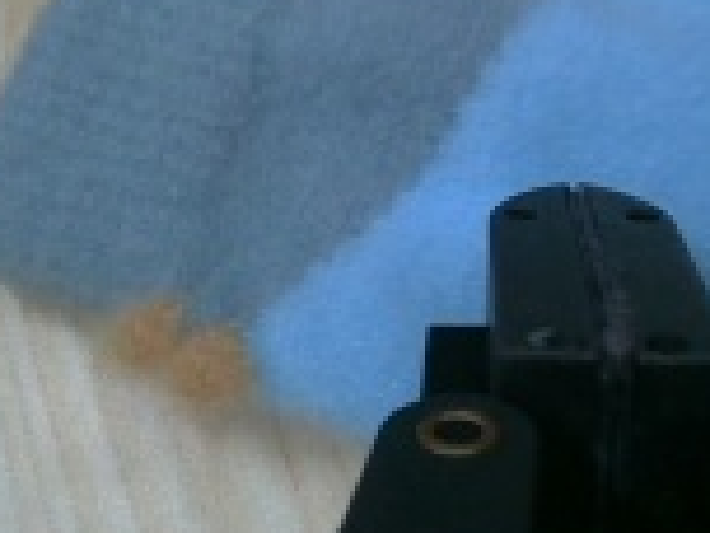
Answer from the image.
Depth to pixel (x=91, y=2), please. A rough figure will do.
roughly 5 in
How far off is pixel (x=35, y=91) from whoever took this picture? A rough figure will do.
roughly 5 in
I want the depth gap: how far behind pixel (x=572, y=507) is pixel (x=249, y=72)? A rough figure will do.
roughly 2 in
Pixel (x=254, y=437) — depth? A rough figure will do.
roughly 5 in
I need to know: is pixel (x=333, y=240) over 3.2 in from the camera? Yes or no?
yes
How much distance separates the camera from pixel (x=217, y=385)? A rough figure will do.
roughly 5 in
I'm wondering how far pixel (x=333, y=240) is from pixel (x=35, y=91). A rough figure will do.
roughly 2 in
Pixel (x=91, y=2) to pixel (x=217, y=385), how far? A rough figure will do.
roughly 2 in
